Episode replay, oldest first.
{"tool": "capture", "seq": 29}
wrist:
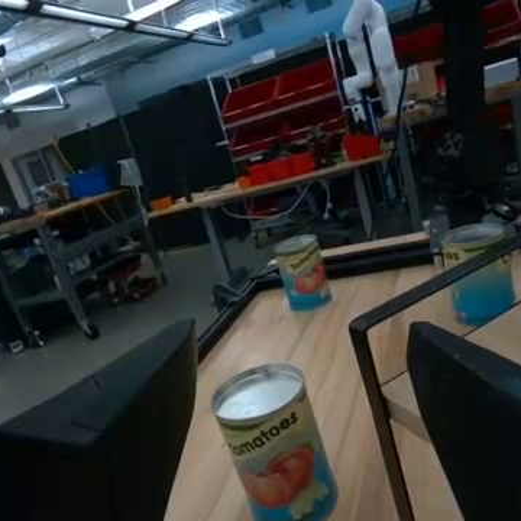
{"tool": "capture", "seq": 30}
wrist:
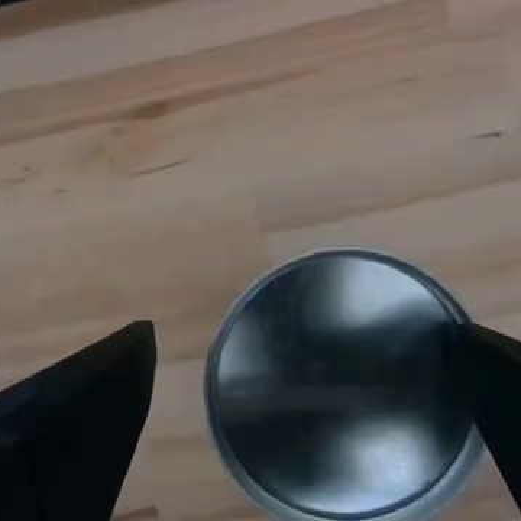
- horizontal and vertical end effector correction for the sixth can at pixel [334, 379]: 0.4 centimetres right, then 0.5 centimetres down
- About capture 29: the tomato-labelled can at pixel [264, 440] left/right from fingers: 1.5 centimetres left
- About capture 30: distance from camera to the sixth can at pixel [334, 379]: 10.6 centimetres
